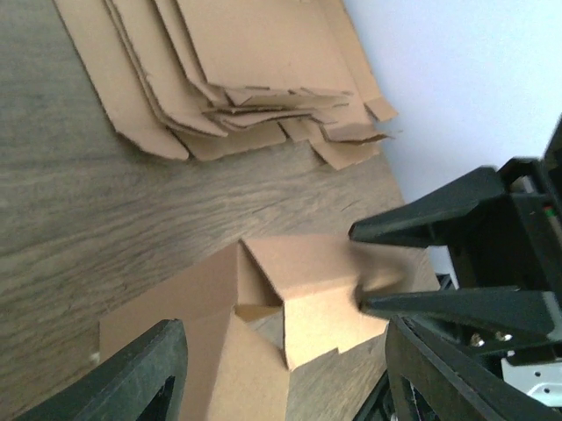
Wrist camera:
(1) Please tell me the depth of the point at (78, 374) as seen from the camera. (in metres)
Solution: 0.26
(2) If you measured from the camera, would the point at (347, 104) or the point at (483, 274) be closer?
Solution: point at (483, 274)
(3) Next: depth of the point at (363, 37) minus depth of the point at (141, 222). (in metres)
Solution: 0.44
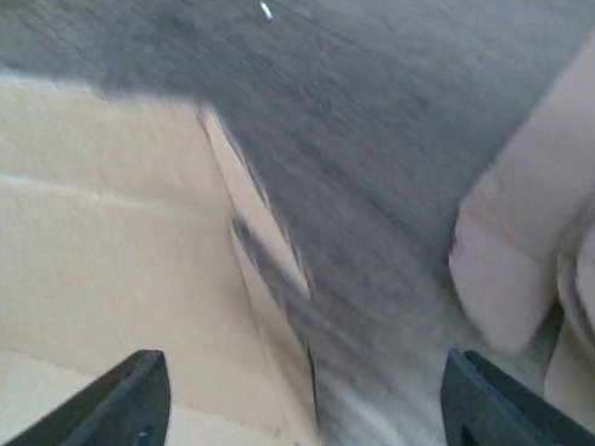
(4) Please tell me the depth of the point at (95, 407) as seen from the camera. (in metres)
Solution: 0.07
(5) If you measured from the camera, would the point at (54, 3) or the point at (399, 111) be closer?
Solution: point at (399, 111)
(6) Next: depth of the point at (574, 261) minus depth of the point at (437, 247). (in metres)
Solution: -0.03
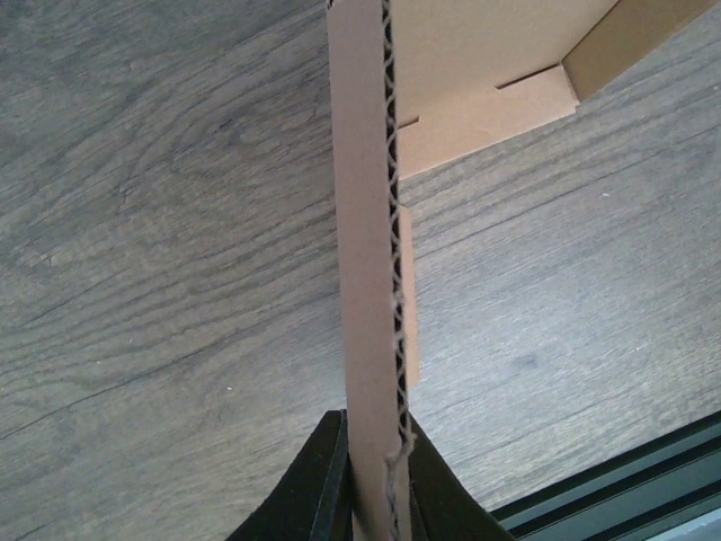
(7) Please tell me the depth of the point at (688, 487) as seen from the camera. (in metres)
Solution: 0.30
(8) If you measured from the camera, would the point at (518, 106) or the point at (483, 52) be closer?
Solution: point at (483, 52)
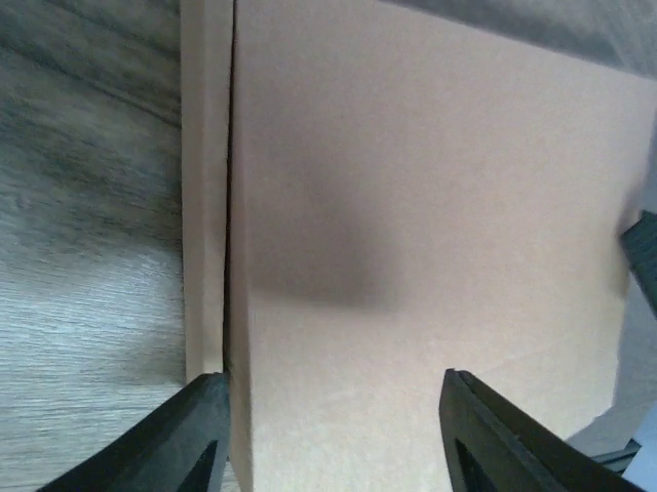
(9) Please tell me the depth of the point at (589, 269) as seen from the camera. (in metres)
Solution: 0.20
